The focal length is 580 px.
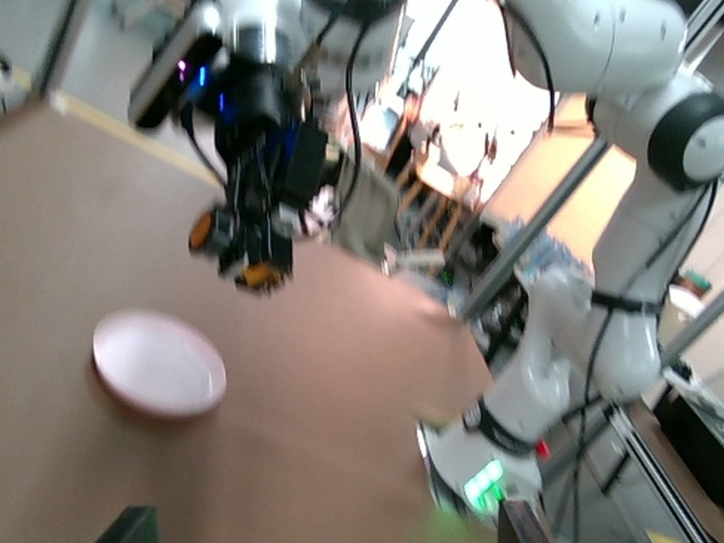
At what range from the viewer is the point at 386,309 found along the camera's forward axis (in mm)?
1438

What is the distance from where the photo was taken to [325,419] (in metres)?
0.931

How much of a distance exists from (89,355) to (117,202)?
1.519 feet

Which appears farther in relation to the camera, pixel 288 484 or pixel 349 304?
pixel 349 304

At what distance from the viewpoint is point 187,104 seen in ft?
1.663

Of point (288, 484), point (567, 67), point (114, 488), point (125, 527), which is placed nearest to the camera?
point (125, 527)

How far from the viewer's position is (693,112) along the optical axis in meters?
0.606

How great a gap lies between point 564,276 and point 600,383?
179mm

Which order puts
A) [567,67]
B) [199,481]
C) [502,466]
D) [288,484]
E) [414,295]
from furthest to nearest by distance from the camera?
[414,295] > [502,466] > [288,484] > [199,481] > [567,67]

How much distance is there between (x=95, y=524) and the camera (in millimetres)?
580

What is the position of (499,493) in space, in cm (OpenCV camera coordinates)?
(22.7, 36.7, 93.0)

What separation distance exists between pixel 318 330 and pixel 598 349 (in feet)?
1.790

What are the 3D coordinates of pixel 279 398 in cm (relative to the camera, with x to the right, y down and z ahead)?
(-13.1, 20.2, 91.0)

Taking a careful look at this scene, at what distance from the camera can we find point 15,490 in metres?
0.566

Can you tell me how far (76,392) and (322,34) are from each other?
20.38 inches

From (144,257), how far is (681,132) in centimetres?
85.2

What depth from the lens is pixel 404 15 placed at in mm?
550

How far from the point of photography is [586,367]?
85.0 cm

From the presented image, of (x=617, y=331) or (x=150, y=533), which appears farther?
(x=617, y=331)

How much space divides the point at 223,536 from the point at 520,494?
1.684ft

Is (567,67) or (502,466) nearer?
(567,67)

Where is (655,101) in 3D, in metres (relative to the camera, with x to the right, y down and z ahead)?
(0.321, -0.186, 0.630)

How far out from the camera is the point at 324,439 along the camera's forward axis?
34.89 inches
